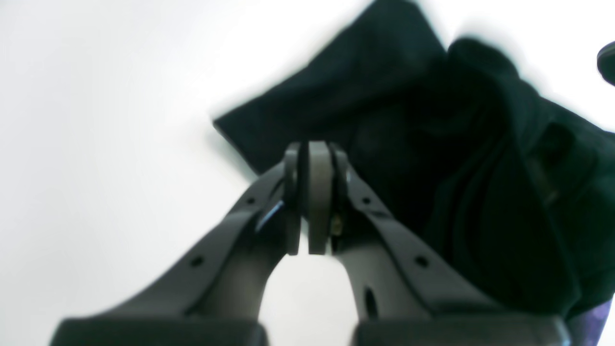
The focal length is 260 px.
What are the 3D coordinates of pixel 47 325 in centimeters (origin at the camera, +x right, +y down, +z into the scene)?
(-18.7, 10.5, 17.9)

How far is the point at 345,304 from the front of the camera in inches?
6.77

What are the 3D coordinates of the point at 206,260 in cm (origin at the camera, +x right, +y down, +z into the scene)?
(-2.5, 2.0, 6.1)

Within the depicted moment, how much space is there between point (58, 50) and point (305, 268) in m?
0.356

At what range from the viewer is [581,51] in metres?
0.233

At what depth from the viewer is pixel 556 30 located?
24.3 centimetres

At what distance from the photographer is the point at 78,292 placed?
0.186 m

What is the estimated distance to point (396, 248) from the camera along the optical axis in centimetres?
6.6

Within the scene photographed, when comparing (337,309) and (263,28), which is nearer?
(337,309)

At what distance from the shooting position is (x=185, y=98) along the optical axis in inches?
9.57

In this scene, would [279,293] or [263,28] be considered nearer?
[279,293]

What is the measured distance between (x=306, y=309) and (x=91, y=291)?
0.156 meters

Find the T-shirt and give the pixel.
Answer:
[432, 144]

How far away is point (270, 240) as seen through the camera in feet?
0.281

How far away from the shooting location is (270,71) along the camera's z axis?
247 millimetres

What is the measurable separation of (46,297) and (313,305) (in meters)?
0.196

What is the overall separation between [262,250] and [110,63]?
0.303 meters
